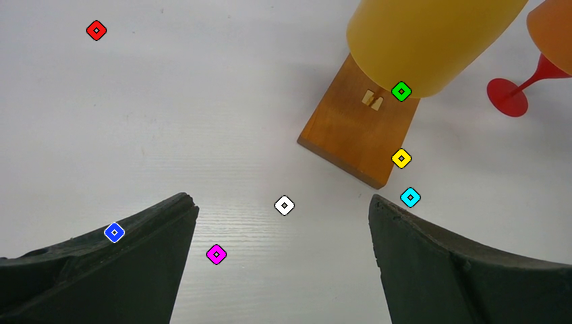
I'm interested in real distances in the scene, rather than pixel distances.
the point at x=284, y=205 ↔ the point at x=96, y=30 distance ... 33.2 cm
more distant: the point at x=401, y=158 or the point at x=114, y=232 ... the point at x=401, y=158
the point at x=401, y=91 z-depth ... 19.1 cm
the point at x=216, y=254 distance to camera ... 30.8 cm
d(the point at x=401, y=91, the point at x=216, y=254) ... 23.8 cm
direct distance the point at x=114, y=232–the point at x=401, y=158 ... 36.7 cm
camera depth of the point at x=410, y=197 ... 37.7 cm
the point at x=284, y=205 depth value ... 34.1 cm
